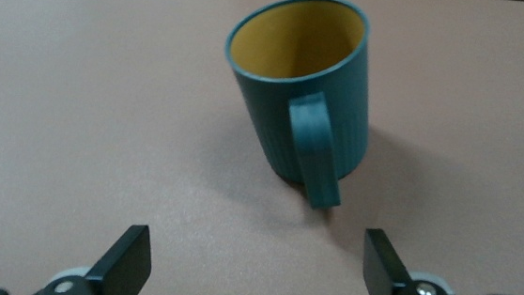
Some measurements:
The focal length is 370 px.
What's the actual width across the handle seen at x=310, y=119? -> roughly 0.017 m
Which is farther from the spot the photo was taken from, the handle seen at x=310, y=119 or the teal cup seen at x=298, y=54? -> the teal cup
